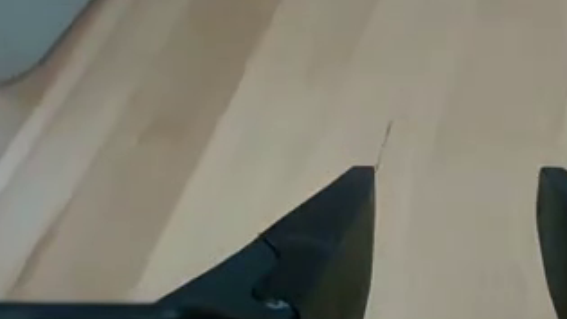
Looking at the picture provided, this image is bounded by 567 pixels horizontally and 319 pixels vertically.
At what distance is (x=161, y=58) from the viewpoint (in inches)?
11.10

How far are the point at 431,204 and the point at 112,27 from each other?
182 mm

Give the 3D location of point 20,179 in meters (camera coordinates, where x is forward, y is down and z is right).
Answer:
(0.274, 0.007, -0.109)

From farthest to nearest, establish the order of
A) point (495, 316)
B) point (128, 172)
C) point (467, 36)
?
point (128, 172), point (467, 36), point (495, 316)

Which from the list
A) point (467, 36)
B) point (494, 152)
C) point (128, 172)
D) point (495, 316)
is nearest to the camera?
point (495, 316)

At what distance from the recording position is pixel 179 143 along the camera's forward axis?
258mm

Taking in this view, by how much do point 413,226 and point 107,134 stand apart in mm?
141

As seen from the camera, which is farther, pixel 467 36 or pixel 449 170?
pixel 467 36

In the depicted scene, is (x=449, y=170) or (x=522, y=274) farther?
(x=449, y=170)

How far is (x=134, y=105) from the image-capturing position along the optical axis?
0.900 ft

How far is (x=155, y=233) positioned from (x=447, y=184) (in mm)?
114

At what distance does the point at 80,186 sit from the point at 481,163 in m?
0.165

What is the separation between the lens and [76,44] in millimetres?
302

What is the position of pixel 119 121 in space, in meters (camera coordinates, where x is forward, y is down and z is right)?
(0.273, -0.017, -0.070)

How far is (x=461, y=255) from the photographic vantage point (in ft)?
0.660

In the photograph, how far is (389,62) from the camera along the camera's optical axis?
24.4 centimetres

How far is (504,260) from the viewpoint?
196 millimetres

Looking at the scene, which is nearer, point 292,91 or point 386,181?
point 386,181

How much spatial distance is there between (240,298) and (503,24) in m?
0.209

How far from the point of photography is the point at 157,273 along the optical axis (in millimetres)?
235

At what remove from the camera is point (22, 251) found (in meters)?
0.258

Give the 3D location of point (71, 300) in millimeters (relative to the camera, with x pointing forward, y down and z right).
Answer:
(241, 51, -77)

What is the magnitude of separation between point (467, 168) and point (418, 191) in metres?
0.020
